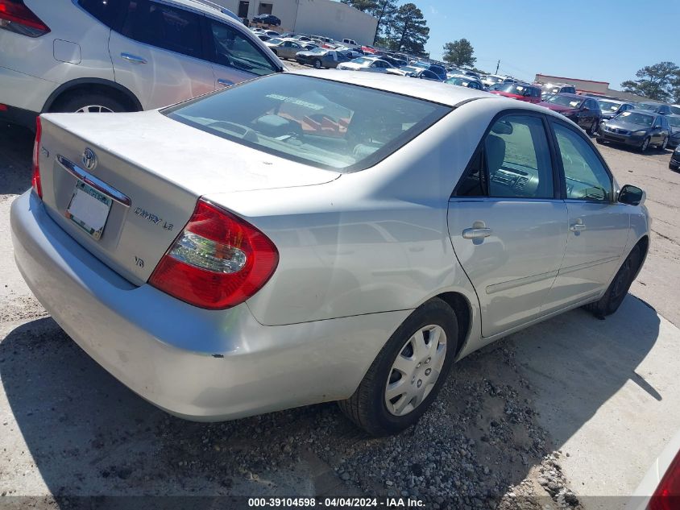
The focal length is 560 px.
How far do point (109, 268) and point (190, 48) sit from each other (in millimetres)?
4339

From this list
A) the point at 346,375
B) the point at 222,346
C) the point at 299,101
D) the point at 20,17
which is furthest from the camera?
the point at 20,17

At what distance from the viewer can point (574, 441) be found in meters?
3.05

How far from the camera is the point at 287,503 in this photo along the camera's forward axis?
87.7 inches

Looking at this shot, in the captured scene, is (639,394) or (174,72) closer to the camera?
(639,394)

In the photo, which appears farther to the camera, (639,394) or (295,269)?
(639,394)

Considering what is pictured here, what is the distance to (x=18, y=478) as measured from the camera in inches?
82.4

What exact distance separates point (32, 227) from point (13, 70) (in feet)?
10.3

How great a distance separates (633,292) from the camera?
19.0ft

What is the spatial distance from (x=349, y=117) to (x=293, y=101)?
1.31 ft

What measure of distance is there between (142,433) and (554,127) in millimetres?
2984

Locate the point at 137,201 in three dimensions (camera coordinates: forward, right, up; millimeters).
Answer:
(2030, -741, 194)

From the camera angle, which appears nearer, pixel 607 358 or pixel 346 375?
pixel 346 375

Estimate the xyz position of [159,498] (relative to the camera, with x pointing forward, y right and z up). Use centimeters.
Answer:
(213, -69, -93)

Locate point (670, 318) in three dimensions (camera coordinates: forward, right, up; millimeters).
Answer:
(5205, 3101, -597)

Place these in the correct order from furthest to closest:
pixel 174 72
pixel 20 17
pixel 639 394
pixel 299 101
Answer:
1. pixel 174 72
2. pixel 20 17
3. pixel 639 394
4. pixel 299 101

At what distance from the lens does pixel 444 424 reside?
2.92 meters

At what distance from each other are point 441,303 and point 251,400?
1.04 m

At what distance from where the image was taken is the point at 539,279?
3.28 meters

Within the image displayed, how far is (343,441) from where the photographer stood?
2619mm

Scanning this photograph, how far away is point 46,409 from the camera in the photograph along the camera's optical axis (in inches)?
96.6

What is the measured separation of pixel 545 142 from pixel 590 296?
1420mm

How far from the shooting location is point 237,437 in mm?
2510
